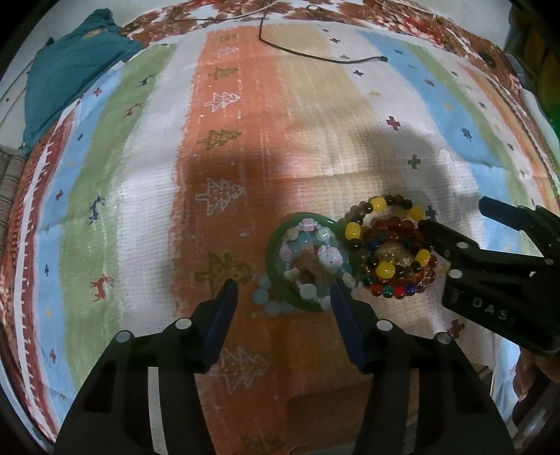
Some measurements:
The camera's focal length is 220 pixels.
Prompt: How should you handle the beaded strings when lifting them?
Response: Grip gently and lift slowly to avoid tangling.

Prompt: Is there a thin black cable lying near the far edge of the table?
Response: Yes, a thin black cable lies across the cloth near the far edge.

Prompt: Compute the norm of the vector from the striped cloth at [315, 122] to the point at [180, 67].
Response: 24.9 centimetres

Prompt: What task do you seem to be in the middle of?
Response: You seem to be picking up or sorting beaded strings on a table, with another black gripper working alongside.

